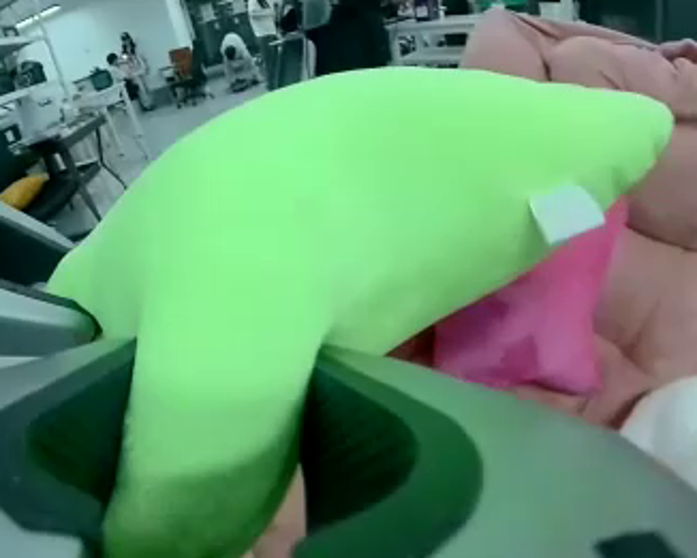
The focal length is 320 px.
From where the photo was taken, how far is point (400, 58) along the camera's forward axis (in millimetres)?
1743

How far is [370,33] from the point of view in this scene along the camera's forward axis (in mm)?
1164

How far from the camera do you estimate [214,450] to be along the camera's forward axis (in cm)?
8.6

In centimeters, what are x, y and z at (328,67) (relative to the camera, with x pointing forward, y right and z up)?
(122.9, -3.5, 90.7)

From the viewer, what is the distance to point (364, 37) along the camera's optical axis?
3.829ft

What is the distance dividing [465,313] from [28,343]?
380 millimetres

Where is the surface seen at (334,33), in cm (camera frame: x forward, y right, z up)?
(113.1, 1.1, 101.5)

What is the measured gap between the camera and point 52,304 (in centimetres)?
11.0

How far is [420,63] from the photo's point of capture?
5.731 ft

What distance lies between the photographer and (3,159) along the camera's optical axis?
949 mm

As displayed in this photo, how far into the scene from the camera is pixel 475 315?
367 mm

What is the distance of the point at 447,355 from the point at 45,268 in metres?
0.413

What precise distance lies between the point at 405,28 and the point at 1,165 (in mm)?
2404

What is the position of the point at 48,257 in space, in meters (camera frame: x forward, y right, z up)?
(0.145, -0.182, 0.002)

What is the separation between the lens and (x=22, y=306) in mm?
96
